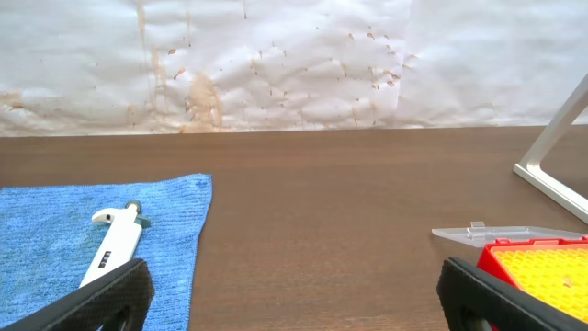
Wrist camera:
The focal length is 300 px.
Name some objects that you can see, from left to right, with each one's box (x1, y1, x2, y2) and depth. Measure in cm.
- blue towel: [0, 175, 212, 331], 33.9 cm
- white pipette: [80, 200, 151, 288], 31.2 cm
- white metal stand: [514, 75, 588, 223], 45.4 cm

